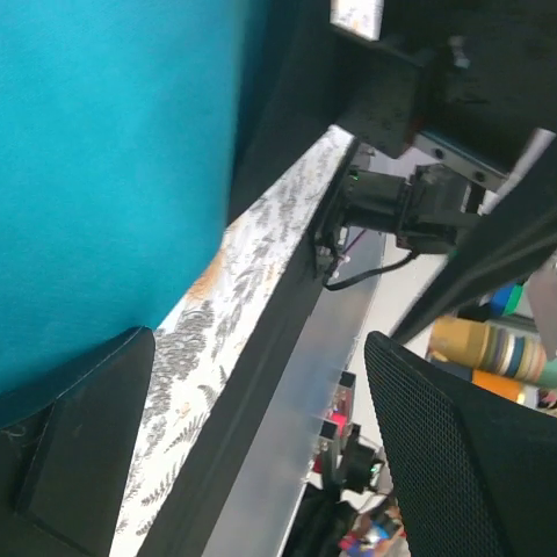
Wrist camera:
How far past the fingertips, in the pointing direction, is the teal cloth located at (65, 128) in meters? No need to be exact.
Answer:
0.03 m.
Would lining up on the teal cloth located at (65, 128) mean heading right?
(a) Yes
(b) No
Answer:
(b) No
